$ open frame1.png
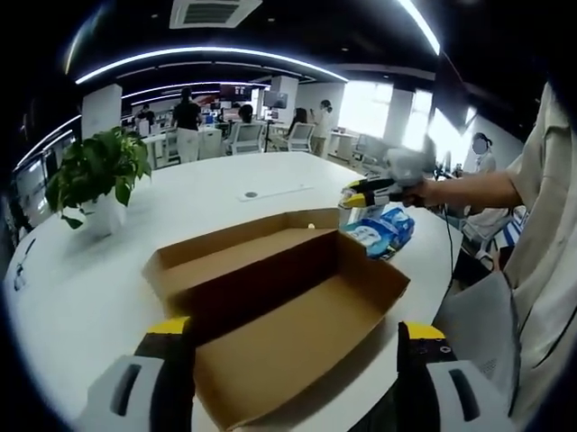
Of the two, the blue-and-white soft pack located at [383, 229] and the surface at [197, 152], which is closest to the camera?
blue-and-white soft pack located at [383, 229]
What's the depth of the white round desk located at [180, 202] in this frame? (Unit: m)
0.51
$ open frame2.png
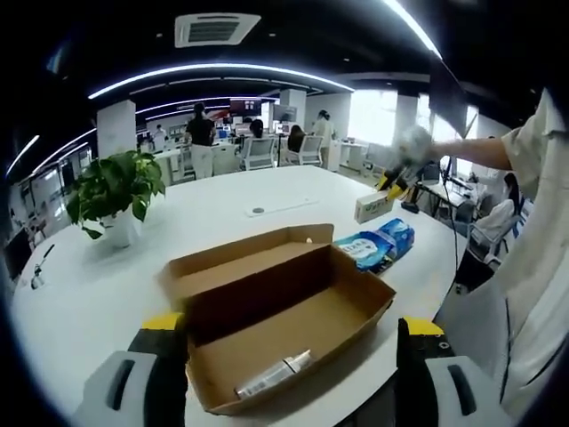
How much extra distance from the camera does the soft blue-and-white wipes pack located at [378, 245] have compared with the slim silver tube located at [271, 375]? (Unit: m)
0.24
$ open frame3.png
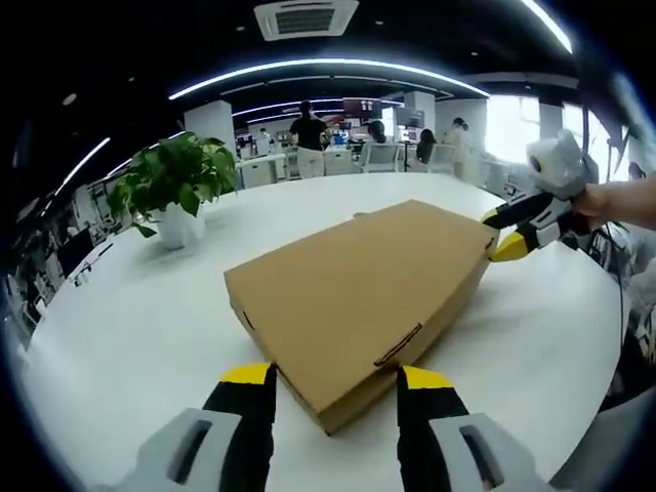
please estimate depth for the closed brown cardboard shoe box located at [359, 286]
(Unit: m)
0.15
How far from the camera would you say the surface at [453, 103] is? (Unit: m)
3.84
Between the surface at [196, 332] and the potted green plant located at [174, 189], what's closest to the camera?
surface at [196, 332]
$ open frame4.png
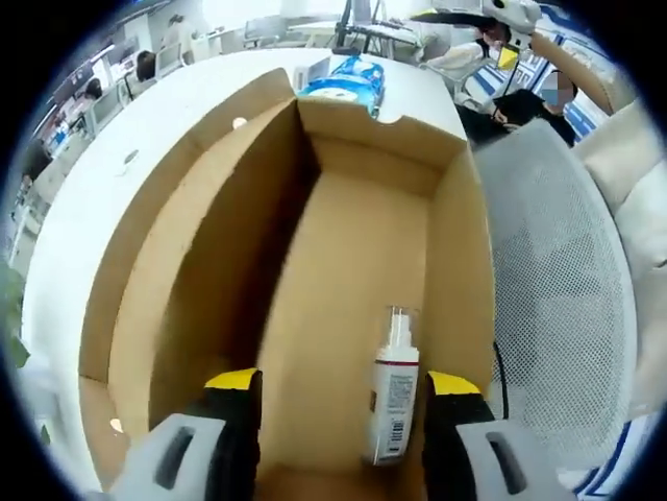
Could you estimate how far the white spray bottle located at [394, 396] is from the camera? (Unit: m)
0.13
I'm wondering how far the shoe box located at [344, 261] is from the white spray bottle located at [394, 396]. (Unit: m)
0.11
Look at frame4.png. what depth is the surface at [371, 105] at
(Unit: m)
0.22
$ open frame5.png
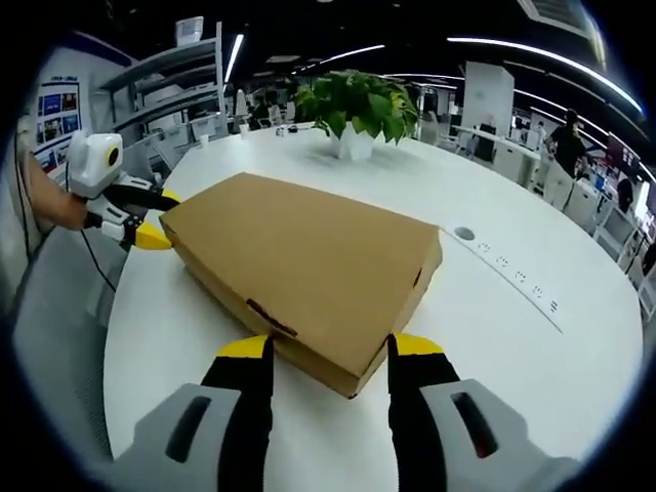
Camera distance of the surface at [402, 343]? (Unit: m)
0.09
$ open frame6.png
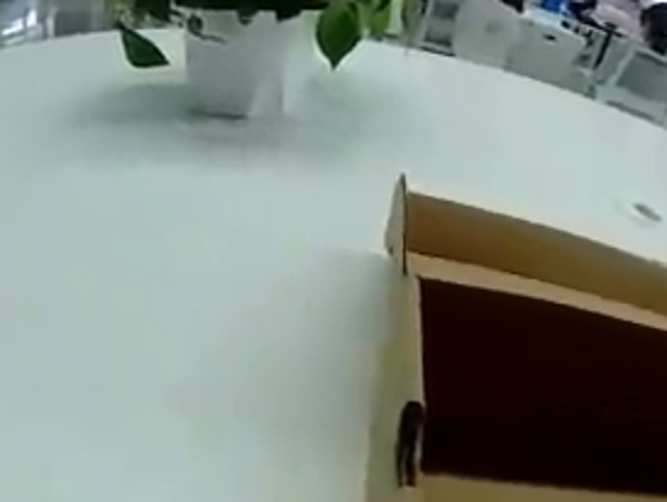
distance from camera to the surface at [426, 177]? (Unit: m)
0.49
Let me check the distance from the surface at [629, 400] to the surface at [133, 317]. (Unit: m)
0.27
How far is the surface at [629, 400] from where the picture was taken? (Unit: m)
0.20
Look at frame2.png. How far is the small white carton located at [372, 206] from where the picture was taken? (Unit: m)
0.42
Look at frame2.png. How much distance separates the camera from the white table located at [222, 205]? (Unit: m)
0.68
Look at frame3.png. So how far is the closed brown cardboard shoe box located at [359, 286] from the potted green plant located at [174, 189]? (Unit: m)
0.47
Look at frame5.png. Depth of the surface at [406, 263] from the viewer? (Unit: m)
0.14
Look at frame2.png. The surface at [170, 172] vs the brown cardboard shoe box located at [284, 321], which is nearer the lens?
brown cardboard shoe box located at [284, 321]
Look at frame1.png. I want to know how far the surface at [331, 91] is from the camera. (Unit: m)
4.25
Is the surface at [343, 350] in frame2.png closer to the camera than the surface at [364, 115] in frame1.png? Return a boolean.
true
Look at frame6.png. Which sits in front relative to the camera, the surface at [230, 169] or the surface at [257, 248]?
surface at [257, 248]
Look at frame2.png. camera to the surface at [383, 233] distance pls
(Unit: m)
0.47
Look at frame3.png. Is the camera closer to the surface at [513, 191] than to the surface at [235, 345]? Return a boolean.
false
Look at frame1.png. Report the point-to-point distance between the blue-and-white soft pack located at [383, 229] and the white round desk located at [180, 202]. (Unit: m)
0.59
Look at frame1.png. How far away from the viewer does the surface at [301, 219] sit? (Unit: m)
0.41
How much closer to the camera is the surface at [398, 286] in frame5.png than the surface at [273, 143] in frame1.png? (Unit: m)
2.96
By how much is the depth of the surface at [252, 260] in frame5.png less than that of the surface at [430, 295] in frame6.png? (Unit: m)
0.04
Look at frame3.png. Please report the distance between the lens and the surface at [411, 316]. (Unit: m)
0.12
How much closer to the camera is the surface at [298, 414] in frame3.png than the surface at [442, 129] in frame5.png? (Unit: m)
4.21
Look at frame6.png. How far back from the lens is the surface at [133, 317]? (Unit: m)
0.29
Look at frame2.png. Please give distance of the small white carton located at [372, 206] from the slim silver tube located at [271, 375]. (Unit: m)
0.40
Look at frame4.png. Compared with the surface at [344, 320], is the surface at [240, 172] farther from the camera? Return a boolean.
false
